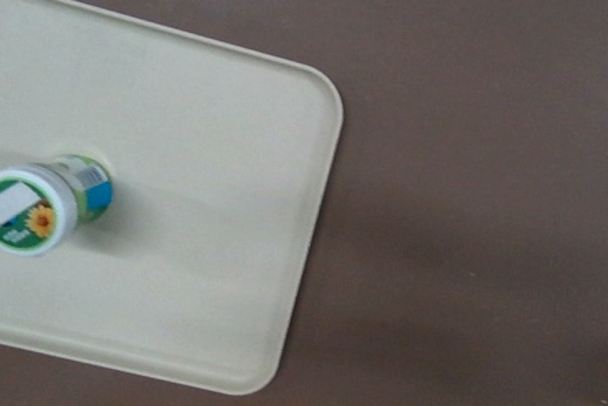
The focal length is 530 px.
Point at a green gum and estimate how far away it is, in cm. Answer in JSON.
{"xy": [32, 205], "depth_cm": 31.5}
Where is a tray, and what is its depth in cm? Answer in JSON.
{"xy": [211, 183], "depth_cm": 40.2}
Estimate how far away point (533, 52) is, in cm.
38.5
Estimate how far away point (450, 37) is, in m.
0.38
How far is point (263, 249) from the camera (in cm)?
41.8
